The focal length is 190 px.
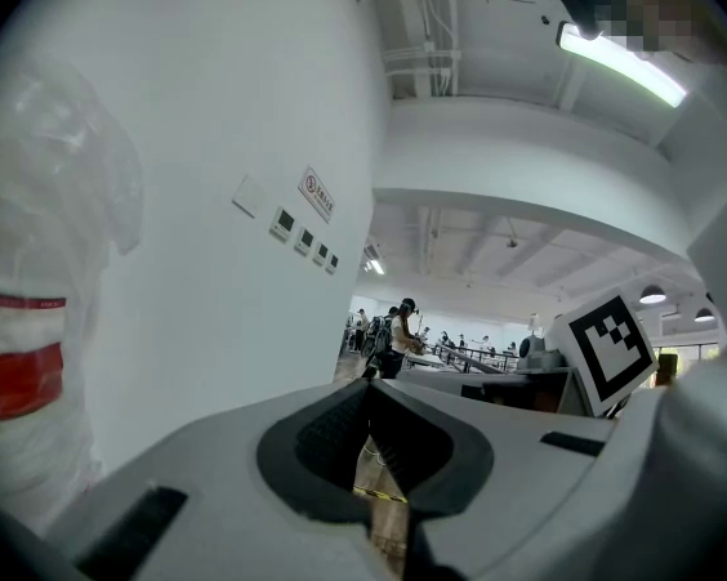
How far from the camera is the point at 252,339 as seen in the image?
0.545 metres

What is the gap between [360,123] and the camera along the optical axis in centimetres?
94.2

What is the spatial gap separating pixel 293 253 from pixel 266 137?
0.386 metres

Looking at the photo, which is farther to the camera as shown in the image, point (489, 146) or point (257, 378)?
point (489, 146)

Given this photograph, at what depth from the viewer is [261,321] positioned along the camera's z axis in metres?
0.576

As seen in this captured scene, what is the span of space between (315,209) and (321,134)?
0.320 m

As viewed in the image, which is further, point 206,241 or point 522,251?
point 522,251

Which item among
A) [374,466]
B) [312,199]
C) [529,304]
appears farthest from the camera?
[529,304]

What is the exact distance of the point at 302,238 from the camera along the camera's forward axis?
0.708m

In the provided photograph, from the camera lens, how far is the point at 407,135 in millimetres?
1358

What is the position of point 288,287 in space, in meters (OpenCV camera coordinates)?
(-0.273, -0.009, 0.680)

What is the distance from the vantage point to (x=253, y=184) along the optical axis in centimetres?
44.8

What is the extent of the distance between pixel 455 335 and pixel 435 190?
407.2cm

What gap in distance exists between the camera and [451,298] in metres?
4.473

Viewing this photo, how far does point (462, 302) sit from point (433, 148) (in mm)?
3876

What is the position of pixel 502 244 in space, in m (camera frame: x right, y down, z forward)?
(2.582, -0.858, 3.123)

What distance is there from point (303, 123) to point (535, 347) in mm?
849

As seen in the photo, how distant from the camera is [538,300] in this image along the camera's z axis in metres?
3.808

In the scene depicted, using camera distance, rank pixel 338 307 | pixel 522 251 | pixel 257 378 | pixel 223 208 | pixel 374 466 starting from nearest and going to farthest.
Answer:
pixel 223 208, pixel 257 378, pixel 338 307, pixel 374 466, pixel 522 251

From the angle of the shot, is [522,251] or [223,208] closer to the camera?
[223,208]

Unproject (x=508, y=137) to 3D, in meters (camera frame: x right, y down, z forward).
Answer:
(1.174, -1.239, 1.099)

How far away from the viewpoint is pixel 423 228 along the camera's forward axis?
3498 mm

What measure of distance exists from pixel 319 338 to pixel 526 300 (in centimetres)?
508.3
